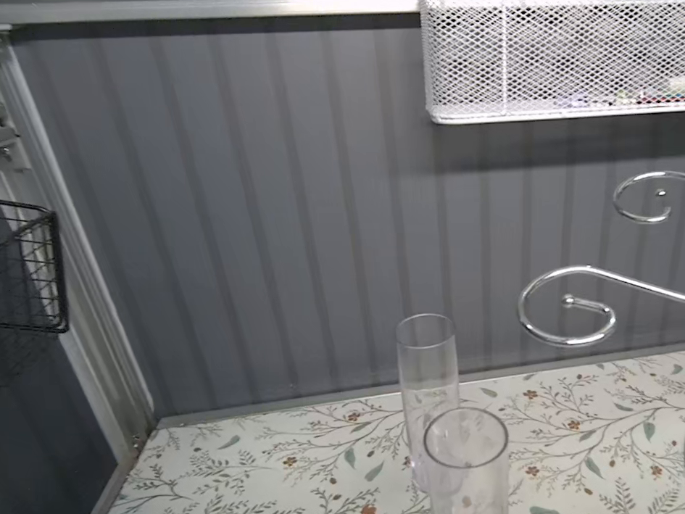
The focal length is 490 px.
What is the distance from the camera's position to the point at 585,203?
598 mm

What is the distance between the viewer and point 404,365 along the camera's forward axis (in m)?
0.358

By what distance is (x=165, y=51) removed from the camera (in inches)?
22.93

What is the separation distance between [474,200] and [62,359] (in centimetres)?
51.5

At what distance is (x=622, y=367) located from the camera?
2.026 ft

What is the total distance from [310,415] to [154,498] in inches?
7.32

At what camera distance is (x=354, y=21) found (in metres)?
0.549

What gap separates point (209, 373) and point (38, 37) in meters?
0.399

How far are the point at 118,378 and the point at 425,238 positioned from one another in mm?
430

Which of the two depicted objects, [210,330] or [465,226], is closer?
[465,226]

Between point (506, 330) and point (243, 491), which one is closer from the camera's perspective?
point (243, 491)

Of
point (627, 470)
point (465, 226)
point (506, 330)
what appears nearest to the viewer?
point (627, 470)

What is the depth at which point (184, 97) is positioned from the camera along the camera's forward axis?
1.964 feet

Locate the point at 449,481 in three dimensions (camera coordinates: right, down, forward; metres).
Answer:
(0.056, 0.110, 0.245)

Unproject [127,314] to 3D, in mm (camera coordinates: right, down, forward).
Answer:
(-257, 71, 709)

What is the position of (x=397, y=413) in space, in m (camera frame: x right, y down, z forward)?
(0.075, 0.194, 0.638)

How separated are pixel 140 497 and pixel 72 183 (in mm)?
336

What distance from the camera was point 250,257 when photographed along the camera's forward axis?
26.22 inches

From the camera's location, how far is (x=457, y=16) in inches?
16.81

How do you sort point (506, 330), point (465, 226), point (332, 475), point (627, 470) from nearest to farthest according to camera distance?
1. point (627, 470)
2. point (332, 475)
3. point (465, 226)
4. point (506, 330)

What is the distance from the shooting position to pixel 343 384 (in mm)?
734

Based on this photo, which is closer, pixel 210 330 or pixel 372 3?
pixel 372 3

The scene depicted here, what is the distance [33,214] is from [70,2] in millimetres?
205
